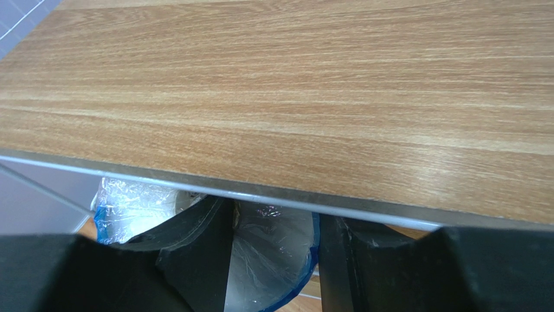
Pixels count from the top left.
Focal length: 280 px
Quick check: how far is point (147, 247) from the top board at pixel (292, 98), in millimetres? 63 millimetres
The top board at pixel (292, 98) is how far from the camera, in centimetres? 9.6 centimetres
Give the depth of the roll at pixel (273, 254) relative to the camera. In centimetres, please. 12.6 centimetres
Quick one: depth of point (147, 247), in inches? 2.4 inches
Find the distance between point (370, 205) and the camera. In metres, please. 0.074 metres
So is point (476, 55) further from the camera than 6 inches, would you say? No
